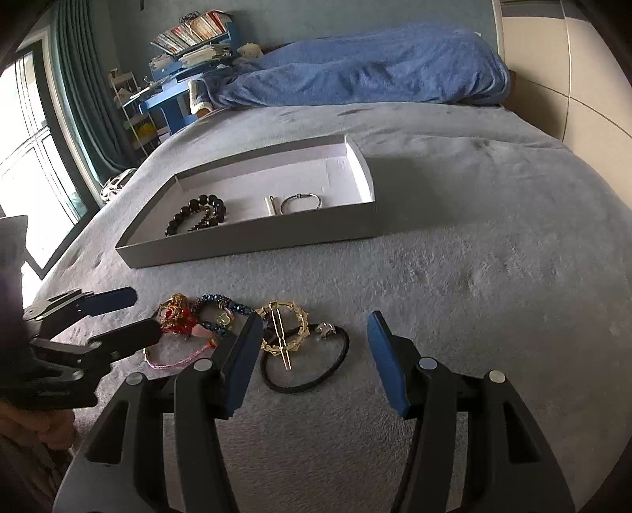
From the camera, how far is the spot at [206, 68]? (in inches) about 40 in
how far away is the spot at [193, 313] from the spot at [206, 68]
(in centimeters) about 153 cm
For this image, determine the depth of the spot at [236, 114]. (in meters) about 0.89 m
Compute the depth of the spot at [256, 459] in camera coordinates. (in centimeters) about 10 cm
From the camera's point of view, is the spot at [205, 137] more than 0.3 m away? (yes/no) yes
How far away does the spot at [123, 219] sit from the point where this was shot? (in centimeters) about 36 cm
